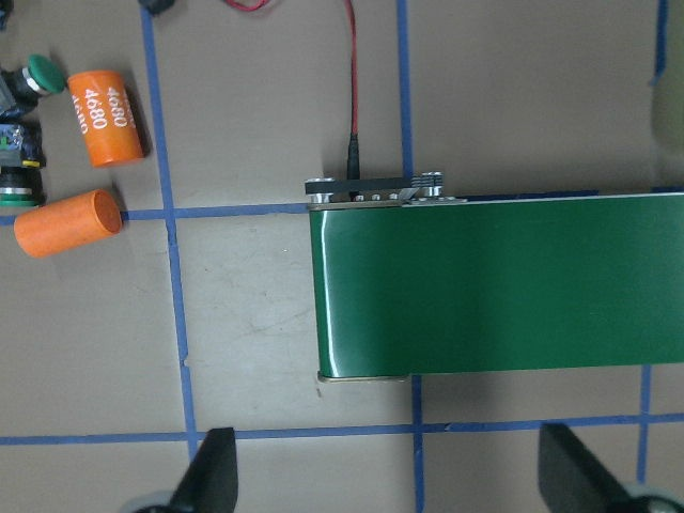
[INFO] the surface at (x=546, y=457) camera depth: 13.9 cm
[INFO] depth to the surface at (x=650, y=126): 47.9 cm
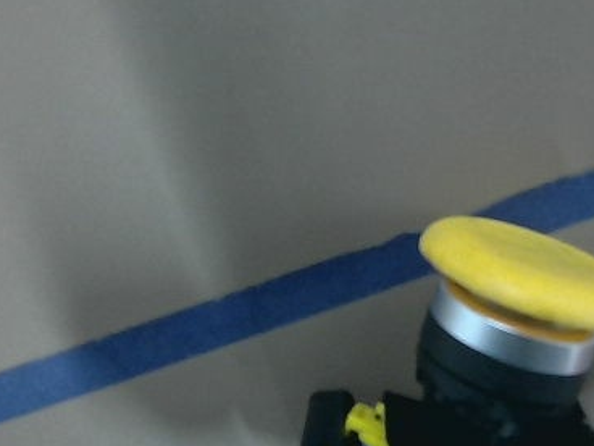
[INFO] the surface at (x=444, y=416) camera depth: 12.2 cm
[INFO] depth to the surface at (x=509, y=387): 11.7 cm
